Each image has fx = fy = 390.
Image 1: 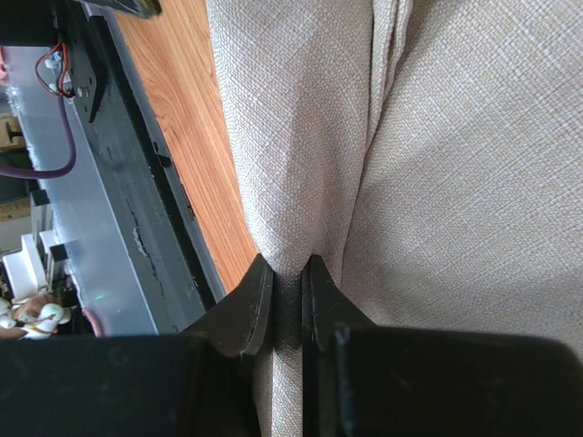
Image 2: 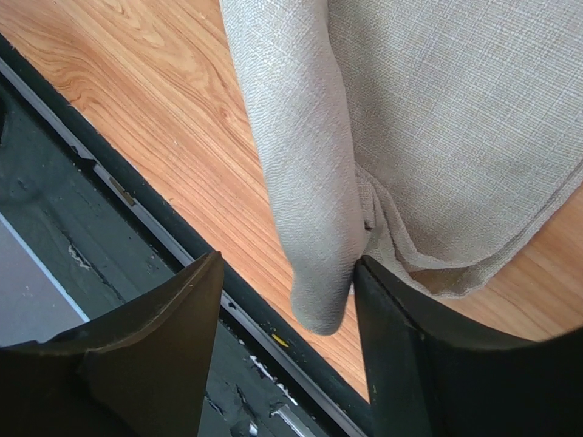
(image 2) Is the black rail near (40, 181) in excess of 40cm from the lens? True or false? False.
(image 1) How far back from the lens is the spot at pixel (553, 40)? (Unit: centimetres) 8.5cm.
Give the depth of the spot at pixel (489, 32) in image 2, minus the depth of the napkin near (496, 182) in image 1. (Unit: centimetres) 3.3cm.
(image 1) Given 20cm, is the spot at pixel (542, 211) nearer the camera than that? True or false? True.
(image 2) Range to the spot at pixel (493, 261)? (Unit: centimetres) 15.5cm.
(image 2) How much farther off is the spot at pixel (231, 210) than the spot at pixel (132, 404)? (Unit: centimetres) 15.3cm.
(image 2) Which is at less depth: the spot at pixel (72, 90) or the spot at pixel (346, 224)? The spot at pixel (346, 224).
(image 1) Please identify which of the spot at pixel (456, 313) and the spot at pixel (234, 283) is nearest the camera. The spot at pixel (456, 313).
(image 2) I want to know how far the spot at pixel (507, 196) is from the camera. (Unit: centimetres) 14.8cm.
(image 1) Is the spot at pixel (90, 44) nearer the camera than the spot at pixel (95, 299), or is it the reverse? The spot at pixel (90, 44).
